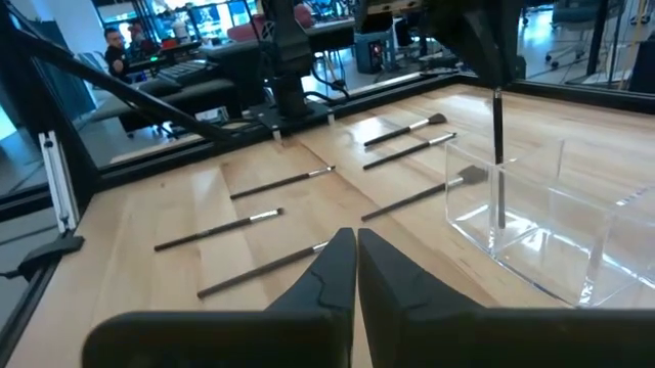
Query: How much farther into the scene does the surface at (392, 57) lie than the surface at (213, 295)? Measure in centimetres. Round it. Write numbers in words.
Result: four hundred thirteen centimetres
Query: dist the surface at (313, 21) to the surface at (153, 304)? Measure in centimetres. Round it. Write numbers in words.
Result: ninety-five centimetres
Query: How much more depth does the surface at (313, 21) have than the surface at (153, 304)? Measure in centimetres. Round it. Write numbers in words.
Result: seventy-three centimetres
Query: Find how much deeper the surface at (101, 316) is than the surface at (533, 337) in this image. Measure in centimetres. Round it. Write numbers in words.
Result: twenty-four centimetres
